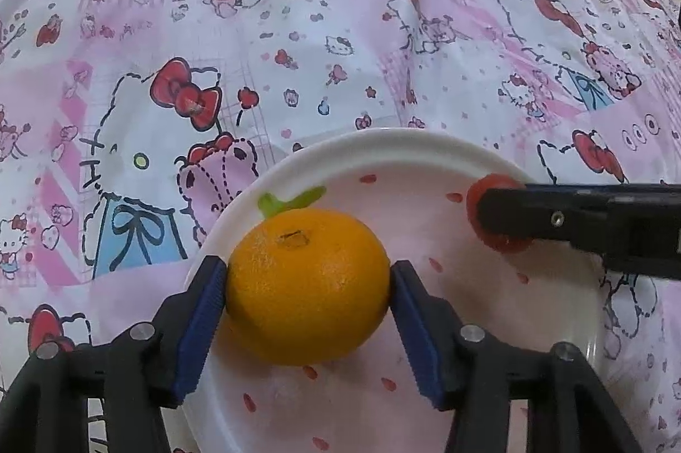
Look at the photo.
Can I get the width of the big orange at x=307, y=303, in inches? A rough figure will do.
roughly 2in
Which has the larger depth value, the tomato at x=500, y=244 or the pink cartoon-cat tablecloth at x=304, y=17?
The pink cartoon-cat tablecloth is further away.
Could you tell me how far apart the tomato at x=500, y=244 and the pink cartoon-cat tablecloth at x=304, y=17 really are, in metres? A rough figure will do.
Roughly 0.17m.
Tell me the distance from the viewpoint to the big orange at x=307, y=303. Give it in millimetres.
Its depth is about 95mm.
